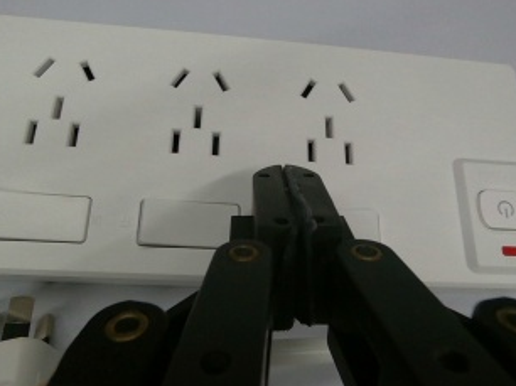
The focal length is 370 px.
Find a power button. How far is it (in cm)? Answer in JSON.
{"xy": [505, 206], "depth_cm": 12.0}
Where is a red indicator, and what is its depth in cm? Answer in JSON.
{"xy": [510, 250], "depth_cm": 11.6}
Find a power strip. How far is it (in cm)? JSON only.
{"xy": [93, 132], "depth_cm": 11.5}
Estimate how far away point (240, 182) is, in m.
0.12
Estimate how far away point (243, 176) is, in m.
0.12
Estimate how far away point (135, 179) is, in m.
0.11
